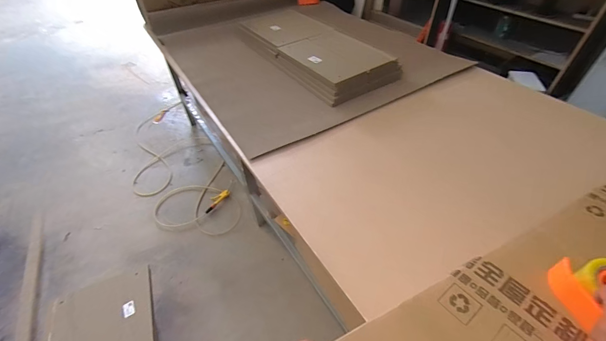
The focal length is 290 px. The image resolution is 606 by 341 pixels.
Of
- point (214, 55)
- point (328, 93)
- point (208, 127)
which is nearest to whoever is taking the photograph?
point (328, 93)

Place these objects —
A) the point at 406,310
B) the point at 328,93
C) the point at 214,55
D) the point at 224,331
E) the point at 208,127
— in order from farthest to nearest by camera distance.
the point at 208,127
the point at 214,55
the point at 224,331
the point at 328,93
the point at 406,310

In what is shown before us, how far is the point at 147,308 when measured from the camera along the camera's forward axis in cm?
122.6

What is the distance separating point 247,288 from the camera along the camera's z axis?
59.52 inches

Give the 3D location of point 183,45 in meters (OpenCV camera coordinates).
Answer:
(-0.674, -0.706, 1.619)

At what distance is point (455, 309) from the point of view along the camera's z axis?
0.530 meters

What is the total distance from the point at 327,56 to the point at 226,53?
61.5 cm

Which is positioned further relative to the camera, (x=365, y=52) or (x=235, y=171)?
(x=235, y=171)

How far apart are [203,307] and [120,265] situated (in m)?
0.505

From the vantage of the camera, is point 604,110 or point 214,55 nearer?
point 214,55

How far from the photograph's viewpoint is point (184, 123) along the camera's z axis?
2.332 m

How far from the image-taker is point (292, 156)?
957mm

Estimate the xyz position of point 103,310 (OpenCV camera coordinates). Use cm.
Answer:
(-84.4, 59.4, 121.3)

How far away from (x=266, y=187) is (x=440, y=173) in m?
0.569

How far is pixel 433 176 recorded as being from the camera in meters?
0.940

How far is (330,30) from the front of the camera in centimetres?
147.5

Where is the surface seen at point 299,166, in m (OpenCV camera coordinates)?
(-0.011, -0.014, 0.928)

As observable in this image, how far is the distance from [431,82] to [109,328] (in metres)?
1.689

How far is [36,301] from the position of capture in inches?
53.38

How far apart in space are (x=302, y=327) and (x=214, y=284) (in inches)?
19.94

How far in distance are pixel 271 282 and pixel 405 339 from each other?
111.7cm

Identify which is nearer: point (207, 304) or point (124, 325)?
point (124, 325)

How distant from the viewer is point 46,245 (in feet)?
5.091
